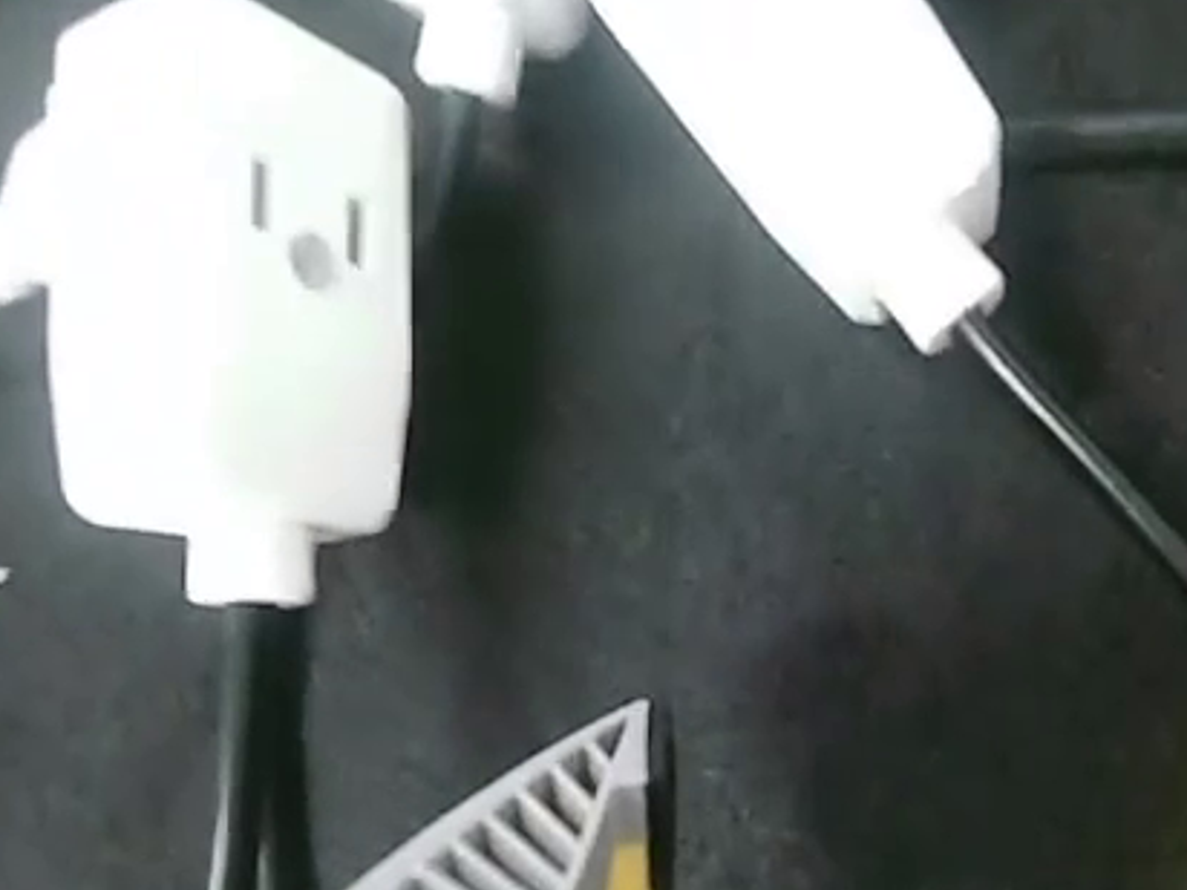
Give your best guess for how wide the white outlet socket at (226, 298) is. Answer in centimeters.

5.1 cm

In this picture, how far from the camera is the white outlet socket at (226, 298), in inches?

4.7 in

